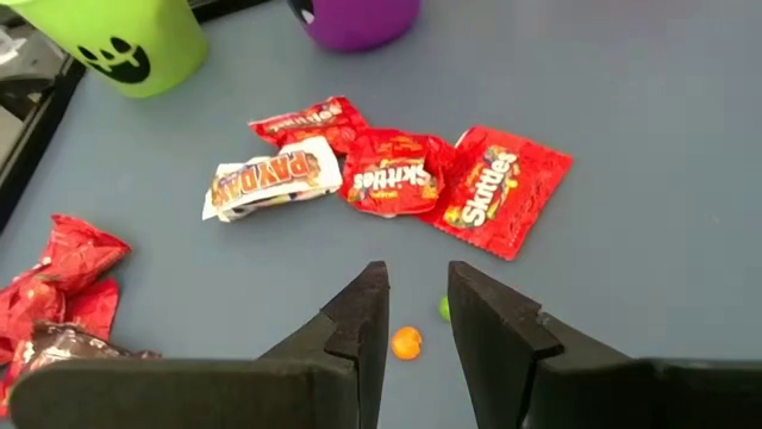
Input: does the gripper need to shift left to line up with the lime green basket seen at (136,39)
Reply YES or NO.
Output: YES
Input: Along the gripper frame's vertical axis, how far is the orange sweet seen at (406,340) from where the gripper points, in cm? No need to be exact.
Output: Move the gripper 7 cm down.
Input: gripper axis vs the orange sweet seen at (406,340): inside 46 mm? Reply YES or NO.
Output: NO
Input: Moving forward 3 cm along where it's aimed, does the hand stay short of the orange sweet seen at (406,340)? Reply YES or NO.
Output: YES
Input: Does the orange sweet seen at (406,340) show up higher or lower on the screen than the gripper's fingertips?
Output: In the photo, the orange sweet seen at (406,340) appears lower than the gripper's fingertips.
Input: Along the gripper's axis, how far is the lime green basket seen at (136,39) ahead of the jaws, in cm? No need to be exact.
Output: Estimated 29 cm.
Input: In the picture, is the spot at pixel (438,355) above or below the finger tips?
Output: The spot at pixel (438,355) appears below the finger tips in the picture.
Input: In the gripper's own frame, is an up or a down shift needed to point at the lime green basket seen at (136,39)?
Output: Go up.
